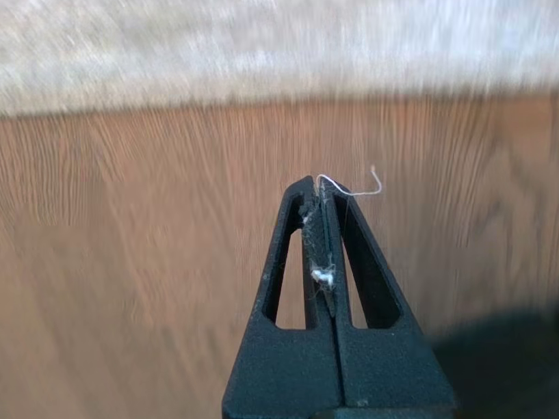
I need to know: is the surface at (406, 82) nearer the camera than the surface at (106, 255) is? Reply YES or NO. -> YES
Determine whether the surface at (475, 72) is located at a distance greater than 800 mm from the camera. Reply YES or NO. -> NO
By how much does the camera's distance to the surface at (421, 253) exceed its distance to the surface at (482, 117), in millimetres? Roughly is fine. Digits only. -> 76
